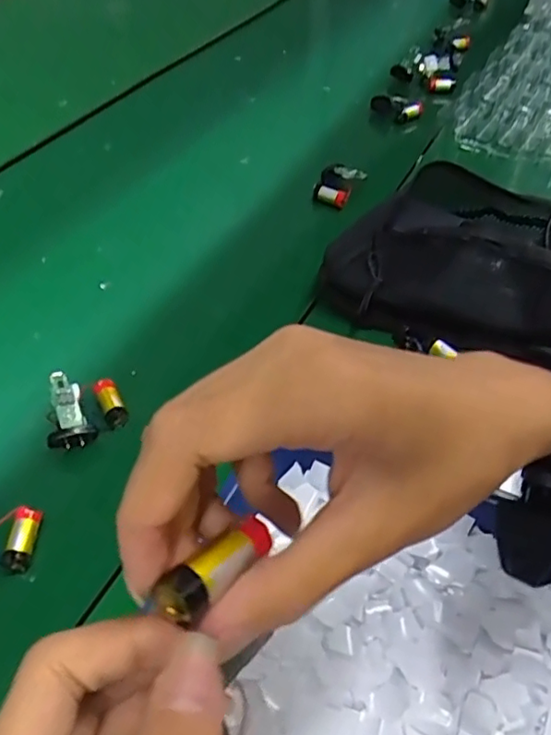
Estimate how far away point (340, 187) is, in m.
0.615
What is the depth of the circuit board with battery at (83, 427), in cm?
41.7
